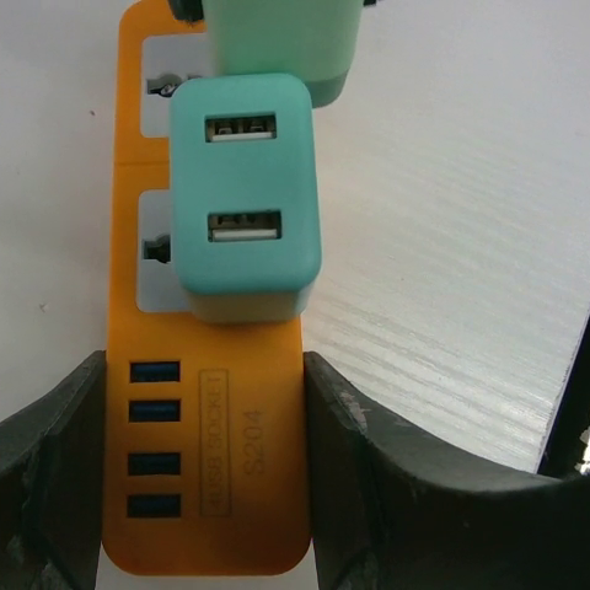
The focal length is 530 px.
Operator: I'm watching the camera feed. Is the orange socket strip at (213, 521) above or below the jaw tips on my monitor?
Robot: below
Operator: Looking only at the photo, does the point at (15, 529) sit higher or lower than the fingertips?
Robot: lower
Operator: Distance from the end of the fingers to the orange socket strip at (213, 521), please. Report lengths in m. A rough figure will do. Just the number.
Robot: 0.04
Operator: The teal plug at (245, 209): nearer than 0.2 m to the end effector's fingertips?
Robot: yep
